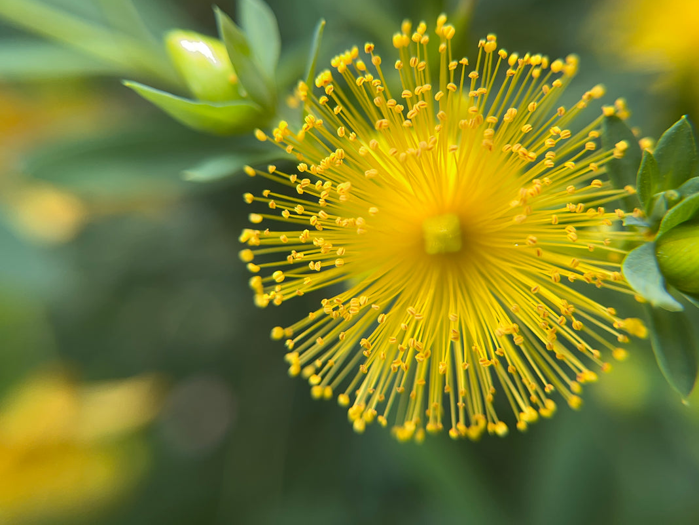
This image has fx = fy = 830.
<question>Along the viewing direction, how far away is the green flower bud seen at (203, 65)?
A. 11 cm
B. 5 cm</question>
<answer>B.</answer>
